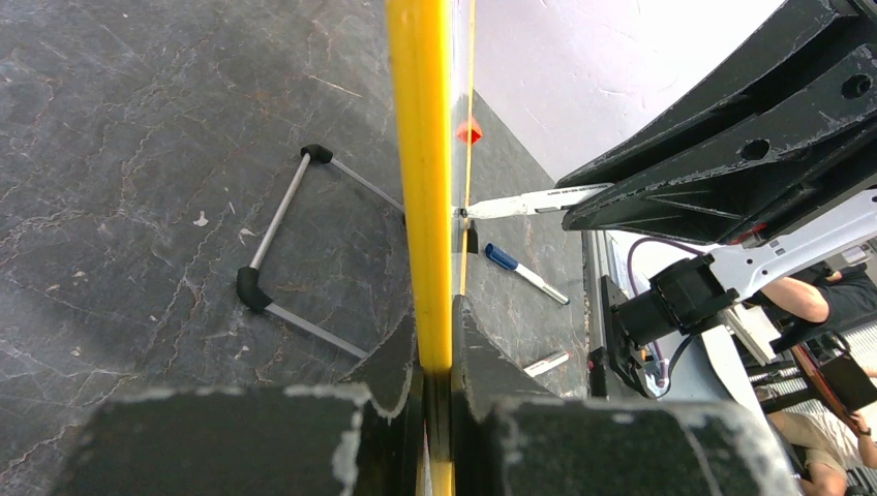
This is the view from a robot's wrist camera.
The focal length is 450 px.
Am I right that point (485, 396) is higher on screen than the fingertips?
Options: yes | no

no

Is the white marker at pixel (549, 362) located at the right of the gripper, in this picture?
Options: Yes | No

Yes

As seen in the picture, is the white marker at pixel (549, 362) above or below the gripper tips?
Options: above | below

below

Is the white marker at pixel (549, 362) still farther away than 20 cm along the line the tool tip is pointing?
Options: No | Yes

No

